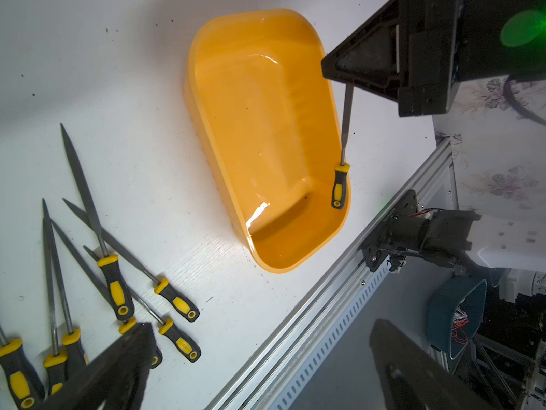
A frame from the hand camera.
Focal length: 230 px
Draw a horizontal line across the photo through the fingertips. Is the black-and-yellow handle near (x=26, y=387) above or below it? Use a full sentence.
In the photo, the black-and-yellow handle near (x=26, y=387) is below the fingertips.

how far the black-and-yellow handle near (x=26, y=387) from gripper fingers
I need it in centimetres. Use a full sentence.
The black-and-yellow handle near (x=26, y=387) is located 24.4 centimetres from the end effector's fingertips.

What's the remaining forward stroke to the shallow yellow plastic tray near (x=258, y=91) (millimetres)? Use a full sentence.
The axial distance from the jaws to the shallow yellow plastic tray near (x=258, y=91) is 256 millimetres.

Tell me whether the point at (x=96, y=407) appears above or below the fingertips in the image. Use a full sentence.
The point at (x=96, y=407) appears below the fingertips in the image.

